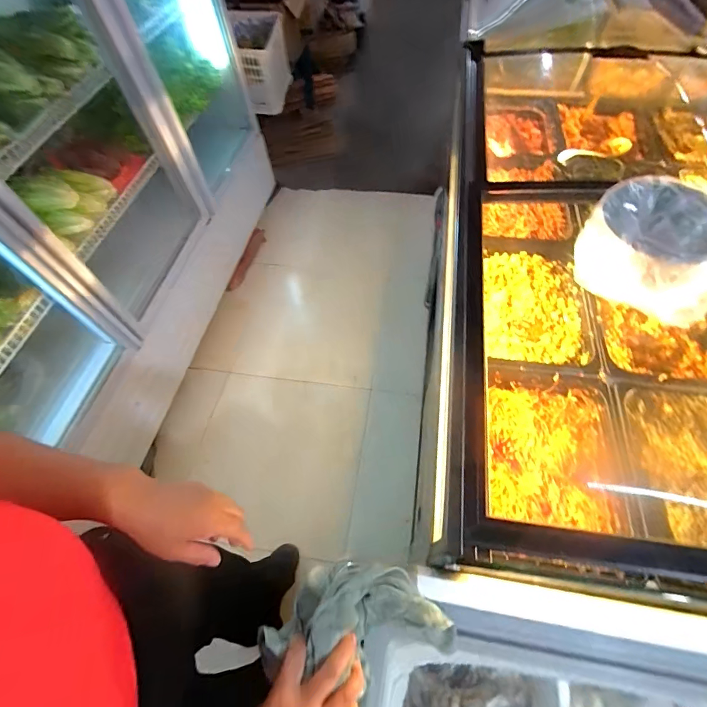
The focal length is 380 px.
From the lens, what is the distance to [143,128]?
136.3 cm

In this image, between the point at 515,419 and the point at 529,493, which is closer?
the point at 529,493

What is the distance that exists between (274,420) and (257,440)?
0.092 m

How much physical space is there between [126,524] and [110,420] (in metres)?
1.021

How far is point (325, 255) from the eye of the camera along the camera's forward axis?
82.03 inches

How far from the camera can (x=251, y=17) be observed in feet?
6.575

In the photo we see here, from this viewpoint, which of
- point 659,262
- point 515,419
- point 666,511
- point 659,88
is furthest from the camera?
point 659,88

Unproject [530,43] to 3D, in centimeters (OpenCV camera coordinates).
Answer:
(51.5, -90.0, 104.4)

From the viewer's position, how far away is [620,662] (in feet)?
1.529

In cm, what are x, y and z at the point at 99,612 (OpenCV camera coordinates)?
(-17.1, 17.4, 27.7)

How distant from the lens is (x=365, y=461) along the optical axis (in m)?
1.362

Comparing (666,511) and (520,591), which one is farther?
(666,511)

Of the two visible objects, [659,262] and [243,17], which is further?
[243,17]

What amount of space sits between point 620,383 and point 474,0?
1458 millimetres

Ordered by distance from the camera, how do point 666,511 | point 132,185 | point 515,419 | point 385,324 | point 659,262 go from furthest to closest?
point 385,324
point 132,185
point 515,419
point 666,511
point 659,262

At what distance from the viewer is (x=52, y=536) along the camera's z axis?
0.263 metres

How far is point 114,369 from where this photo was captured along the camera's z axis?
1230 mm

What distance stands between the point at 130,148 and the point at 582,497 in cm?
168.3

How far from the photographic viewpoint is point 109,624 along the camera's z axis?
0.941 ft

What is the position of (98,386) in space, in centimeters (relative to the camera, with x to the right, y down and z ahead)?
(-77.6, 9.6, 121.3)

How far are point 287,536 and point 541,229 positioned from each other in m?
1.172

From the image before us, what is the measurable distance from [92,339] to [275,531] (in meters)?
0.814

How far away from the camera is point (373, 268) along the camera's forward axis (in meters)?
2.043
